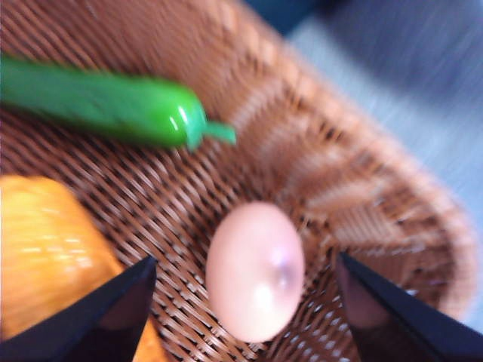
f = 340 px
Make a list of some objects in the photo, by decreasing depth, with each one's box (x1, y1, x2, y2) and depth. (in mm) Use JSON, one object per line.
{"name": "brown wicker basket", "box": [2, 0, 476, 361], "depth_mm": 160}
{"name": "pink egg", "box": [206, 202, 304, 342], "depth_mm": 145}

